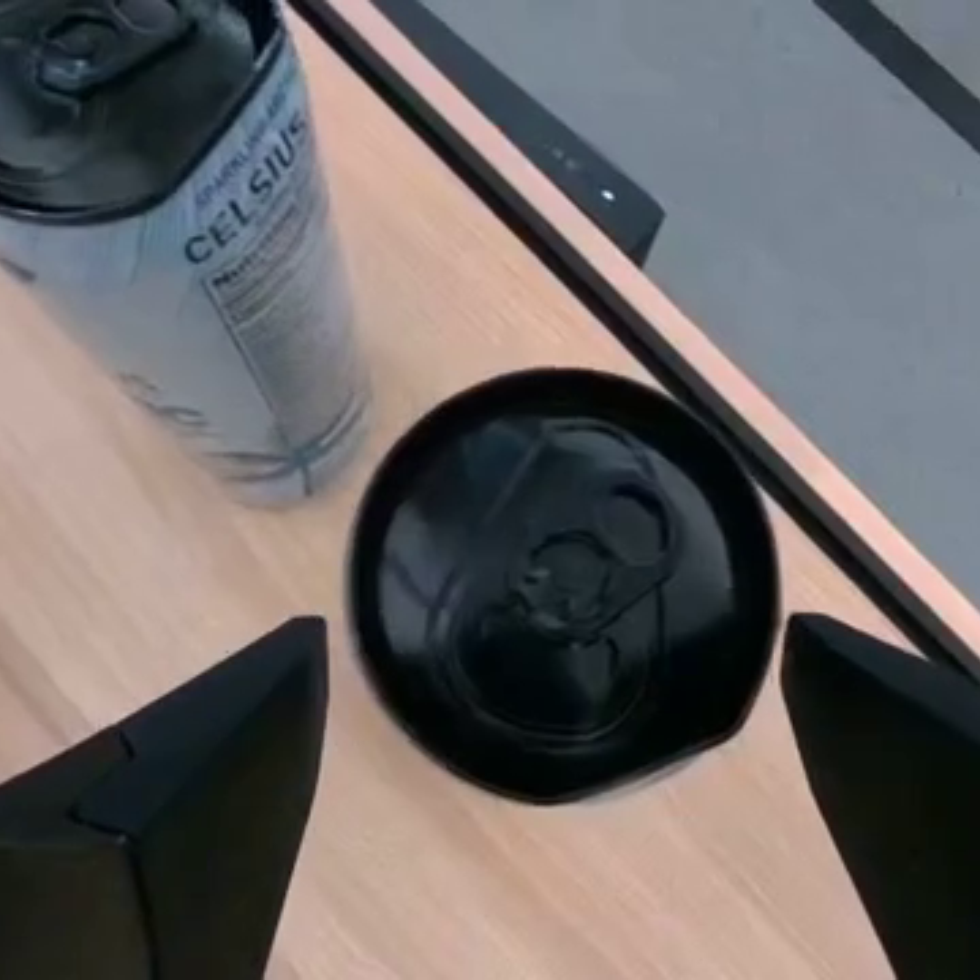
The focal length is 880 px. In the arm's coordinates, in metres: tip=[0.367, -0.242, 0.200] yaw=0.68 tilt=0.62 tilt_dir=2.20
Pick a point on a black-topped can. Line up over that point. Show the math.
Black-topped can: at (562, 589)
Spot straight below the gripper: (571, 646)
Offset right in the image ≈ -0.001 m
Offset up in the image ≈ 0.006 m
Image right, in the arm's axes = (cos(yaw), sin(yaw)) = (cos(0.68), sin(0.68)) = (0.778, 0.629)
Image up, in the arm's axes = (-sin(yaw), cos(yaw)) = (-0.629, 0.778)
Move = offset right · image right + offset up · image up = -0.001 · (0.778, 0.629) + 0.006 · (-0.629, 0.778) = (-0.005, 0.004) m
New position = tip + move = (0.367, -0.242) + (-0.005, 0.004) = (0.362, -0.238) m
Distance to move = √((-0.005)² + 0.004²) = 0.006 m
Lined up before the move (within 0.02 m)? 0.006 < 0.02, so yes
